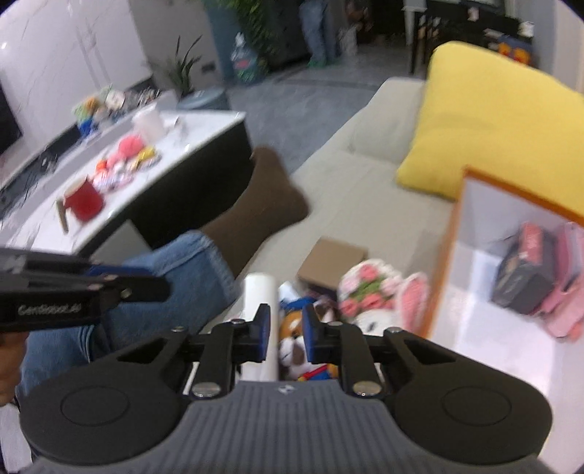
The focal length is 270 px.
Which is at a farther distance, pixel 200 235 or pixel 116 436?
pixel 200 235

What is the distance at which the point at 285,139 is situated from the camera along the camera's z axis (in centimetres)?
145.7

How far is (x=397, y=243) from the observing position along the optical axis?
34.4 centimetres

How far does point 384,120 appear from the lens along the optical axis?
0.522m

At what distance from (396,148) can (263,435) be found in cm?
55.7

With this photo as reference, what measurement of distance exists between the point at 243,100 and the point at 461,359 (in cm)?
248.8

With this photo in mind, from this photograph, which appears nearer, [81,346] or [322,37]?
[81,346]

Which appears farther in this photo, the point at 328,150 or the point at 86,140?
the point at 86,140

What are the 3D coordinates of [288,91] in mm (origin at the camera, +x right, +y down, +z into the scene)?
(-15, -1345, 2103)

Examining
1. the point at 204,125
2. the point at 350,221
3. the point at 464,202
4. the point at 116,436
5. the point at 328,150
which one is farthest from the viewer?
the point at 204,125

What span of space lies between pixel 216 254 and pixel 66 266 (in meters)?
0.193

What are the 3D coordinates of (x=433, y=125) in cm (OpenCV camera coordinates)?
(23.1, -19.3, 36.3)

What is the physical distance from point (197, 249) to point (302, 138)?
1279 millimetres

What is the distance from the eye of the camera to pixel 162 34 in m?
1.626

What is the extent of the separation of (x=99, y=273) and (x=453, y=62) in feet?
2.017

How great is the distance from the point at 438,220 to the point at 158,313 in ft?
1.263

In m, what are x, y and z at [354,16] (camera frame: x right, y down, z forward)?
(1.072, -3.819, 3.234)

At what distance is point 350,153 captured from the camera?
1.817 ft

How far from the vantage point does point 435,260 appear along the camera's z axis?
309 mm

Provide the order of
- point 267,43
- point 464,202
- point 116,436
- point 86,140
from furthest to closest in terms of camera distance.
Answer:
1. point 267,43
2. point 86,140
3. point 464,202
4. point 116,436

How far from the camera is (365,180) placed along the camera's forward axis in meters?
0.456

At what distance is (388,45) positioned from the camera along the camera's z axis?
11.050 feet

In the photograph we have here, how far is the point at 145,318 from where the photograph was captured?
0.254 m
